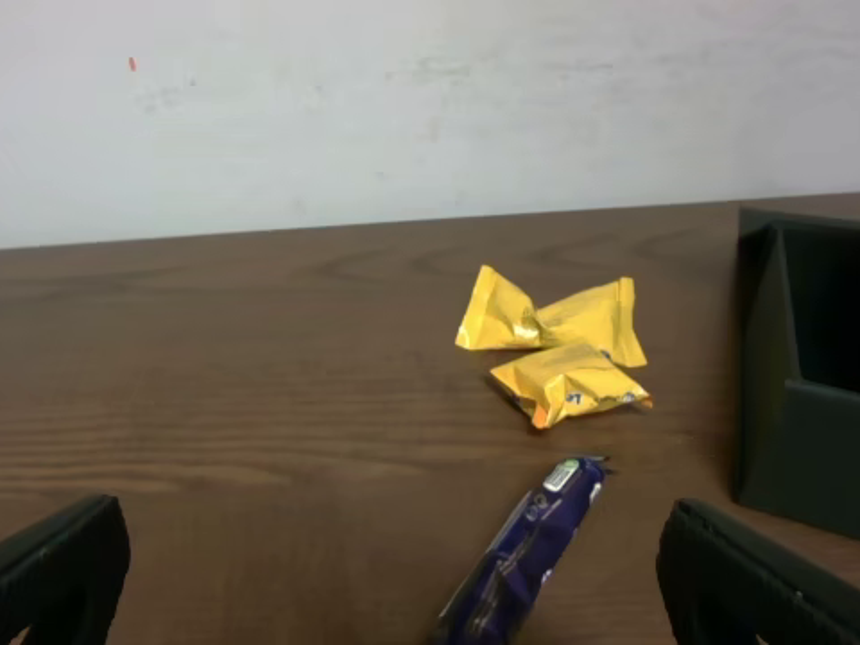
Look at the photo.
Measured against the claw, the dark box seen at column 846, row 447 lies right.
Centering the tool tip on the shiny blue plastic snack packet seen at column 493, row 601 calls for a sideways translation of 4 cm right.
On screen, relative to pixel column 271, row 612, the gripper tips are higher.
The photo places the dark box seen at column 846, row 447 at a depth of 24 cm.
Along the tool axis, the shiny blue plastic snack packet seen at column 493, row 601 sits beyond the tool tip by 8 cm.
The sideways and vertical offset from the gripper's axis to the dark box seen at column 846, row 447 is 19 cm right and 8 cm down.
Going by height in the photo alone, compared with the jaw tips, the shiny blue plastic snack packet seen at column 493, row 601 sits lower.
